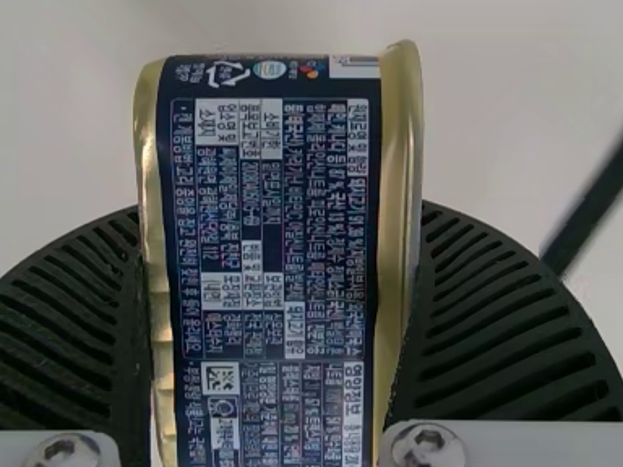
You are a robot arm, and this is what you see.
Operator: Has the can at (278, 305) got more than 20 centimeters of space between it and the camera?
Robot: no
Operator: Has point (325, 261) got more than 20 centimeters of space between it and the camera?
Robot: no
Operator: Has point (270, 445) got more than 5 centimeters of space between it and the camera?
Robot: yes
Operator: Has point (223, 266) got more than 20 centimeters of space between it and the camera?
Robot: no
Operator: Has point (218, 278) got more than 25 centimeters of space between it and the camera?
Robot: no
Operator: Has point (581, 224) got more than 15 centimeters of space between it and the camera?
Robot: yes
